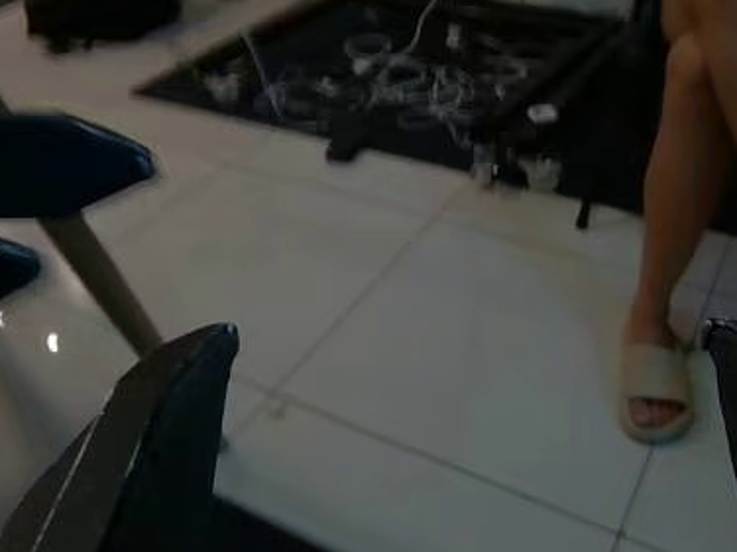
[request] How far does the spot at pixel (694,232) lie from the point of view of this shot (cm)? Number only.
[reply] 106.2
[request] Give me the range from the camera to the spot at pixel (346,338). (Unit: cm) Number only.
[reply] 129.6
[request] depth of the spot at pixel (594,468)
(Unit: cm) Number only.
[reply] 103.5
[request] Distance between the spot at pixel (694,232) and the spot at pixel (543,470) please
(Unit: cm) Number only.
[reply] 37.9
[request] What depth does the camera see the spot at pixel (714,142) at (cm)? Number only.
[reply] 98.9
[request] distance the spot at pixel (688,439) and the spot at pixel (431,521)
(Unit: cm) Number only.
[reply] 36.5
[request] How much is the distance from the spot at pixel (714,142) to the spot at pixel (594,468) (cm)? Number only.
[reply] 44.7
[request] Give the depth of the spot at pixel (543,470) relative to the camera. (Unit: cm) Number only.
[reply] 104.2
